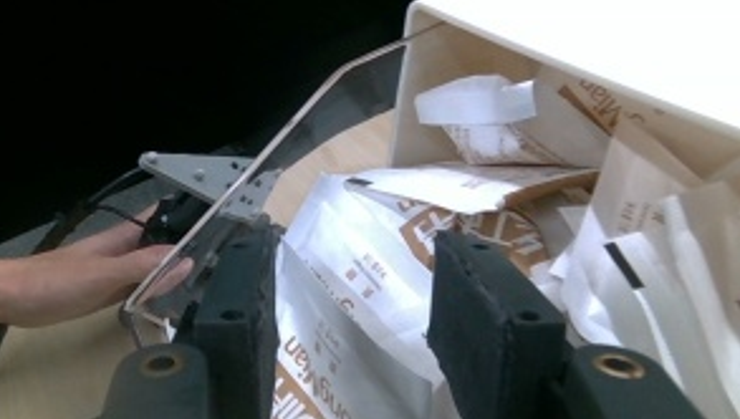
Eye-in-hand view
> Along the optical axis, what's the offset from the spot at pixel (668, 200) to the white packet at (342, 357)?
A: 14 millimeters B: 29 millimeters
B
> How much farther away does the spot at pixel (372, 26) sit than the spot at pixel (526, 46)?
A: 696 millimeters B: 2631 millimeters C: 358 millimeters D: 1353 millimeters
A
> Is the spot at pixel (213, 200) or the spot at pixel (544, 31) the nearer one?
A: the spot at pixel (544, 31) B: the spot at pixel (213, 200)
A
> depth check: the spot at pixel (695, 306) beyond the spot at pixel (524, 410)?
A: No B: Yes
B
